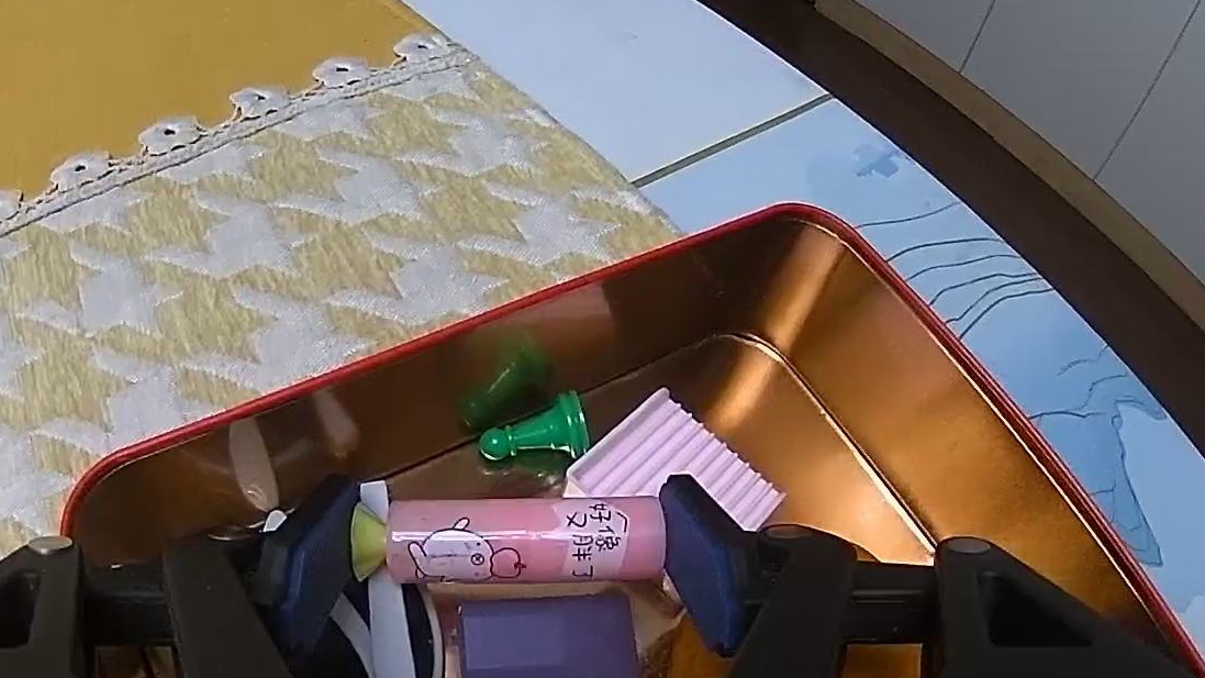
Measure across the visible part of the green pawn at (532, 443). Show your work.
Actual size: about 2.4 cm
Edges: (497, 462), (584, 418)
Apparent size = sqrt((584 - 497)^2 + (462 - 418)^2) = 97 px
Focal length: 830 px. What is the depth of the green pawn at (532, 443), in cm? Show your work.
Distance = focal length * actual size / apparent size = 830 * 2.4 / 97 = 20.5 cm
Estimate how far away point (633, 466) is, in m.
0.192
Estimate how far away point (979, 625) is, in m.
0.070
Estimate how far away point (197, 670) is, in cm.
6.7
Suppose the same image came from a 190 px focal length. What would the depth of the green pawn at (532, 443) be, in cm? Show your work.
Distance = focal length * actual size / apparent size = 190 * 2.4 / 97 = 4.7 cm
